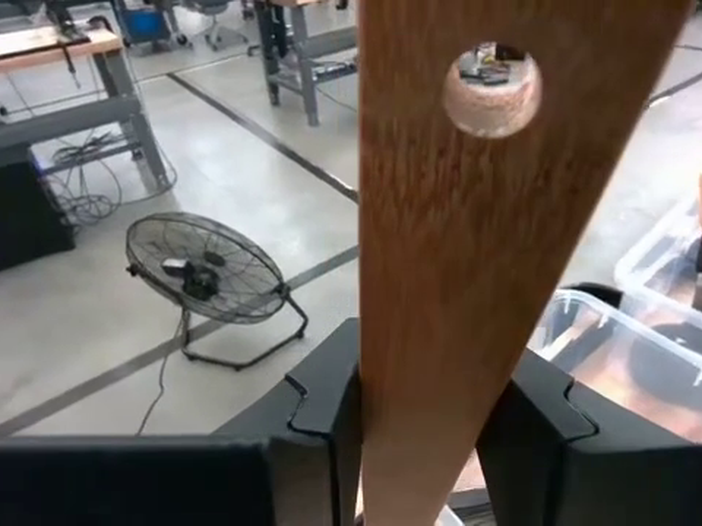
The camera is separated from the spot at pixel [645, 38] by 0.04 meters.
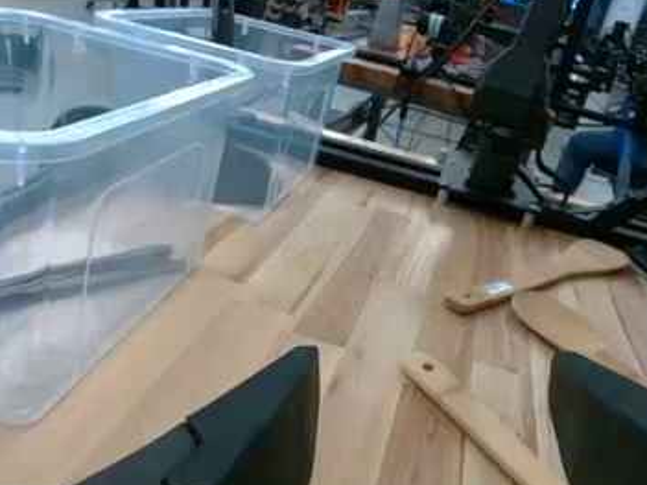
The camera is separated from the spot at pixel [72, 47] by 0.50 meters.
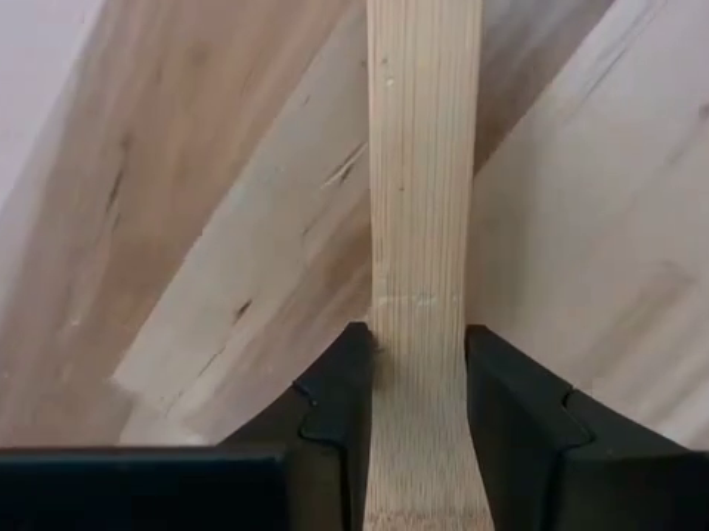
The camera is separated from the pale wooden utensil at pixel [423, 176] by 0.09 meters.
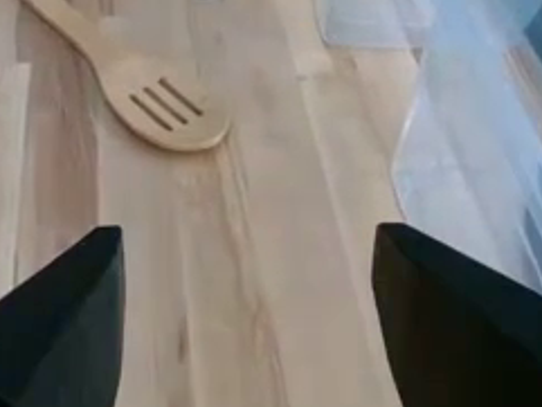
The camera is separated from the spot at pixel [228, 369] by 0.37 meters.
